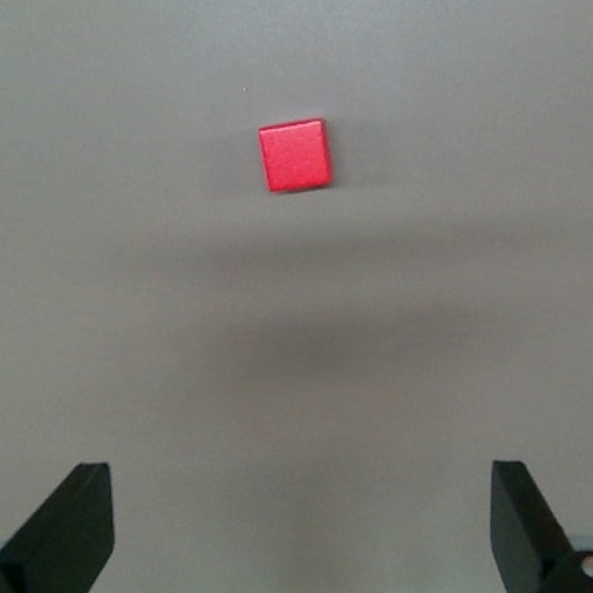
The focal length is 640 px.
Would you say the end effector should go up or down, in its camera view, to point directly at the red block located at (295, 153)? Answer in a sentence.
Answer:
Seen from the hand camera, aiming at the red block located at (295, 153) calls for a shift up.
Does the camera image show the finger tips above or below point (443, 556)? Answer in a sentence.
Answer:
The finger tips appear above point (443, 556) in the camera image.
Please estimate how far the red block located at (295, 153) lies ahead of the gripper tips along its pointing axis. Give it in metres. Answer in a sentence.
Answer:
Counting only the direction the gripper points, the red block located at (295, 153) is ahead of the jaw tips by 0.338m.
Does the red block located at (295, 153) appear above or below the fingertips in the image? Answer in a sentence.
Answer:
In the image, the red block located at (295, 153) is above the fingertips.
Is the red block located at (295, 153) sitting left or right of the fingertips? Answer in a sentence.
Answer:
For alignment with the red block located at (295, 153), the direction of travel is left.
